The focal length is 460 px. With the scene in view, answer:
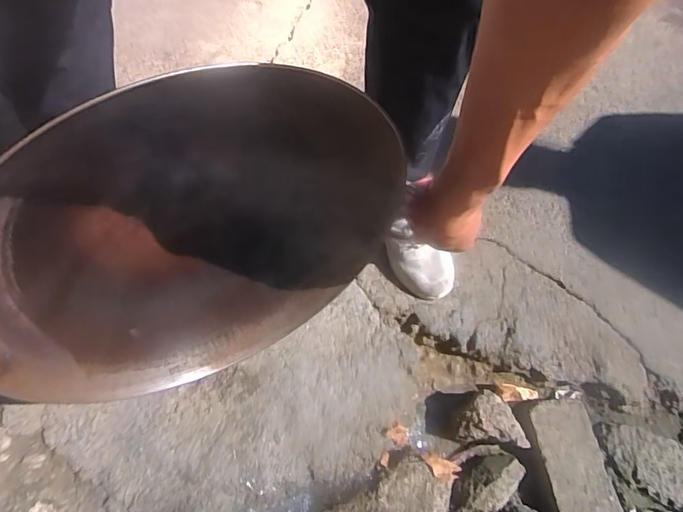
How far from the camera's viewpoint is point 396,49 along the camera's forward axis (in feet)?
1.65

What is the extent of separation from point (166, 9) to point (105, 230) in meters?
0.88

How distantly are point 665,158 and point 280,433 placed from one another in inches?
39.03

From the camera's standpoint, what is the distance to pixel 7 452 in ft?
2.19

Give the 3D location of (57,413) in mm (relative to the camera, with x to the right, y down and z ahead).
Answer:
(-450, 250, 690)

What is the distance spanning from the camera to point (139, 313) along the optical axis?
549mm

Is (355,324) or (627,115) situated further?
(627,115)

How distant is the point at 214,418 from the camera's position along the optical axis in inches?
27.44

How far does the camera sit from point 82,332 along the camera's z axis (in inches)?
19.27

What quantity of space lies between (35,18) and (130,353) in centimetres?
38.3

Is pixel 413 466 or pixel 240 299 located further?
pixel 413 466

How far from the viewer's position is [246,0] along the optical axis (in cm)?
115.5

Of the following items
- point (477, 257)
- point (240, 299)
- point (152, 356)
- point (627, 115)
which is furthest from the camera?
point (627, 115)

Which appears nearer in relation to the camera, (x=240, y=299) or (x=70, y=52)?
(x=70, y=52)

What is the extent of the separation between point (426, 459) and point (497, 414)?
0.430 ft

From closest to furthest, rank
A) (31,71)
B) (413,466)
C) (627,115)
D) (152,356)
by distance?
(31,71) → (152,356) → (413,466) → (627,115)

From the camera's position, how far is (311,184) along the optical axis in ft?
1.60

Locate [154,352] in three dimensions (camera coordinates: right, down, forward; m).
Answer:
(-0.240, 0.124, 0.568)

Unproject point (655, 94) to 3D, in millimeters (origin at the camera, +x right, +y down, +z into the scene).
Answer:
(703, -364, 1087)

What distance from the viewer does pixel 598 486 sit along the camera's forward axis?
2.335 feet

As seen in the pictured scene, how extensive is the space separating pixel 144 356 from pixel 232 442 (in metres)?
0.21

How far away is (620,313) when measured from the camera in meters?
0.82

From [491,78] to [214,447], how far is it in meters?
0.62
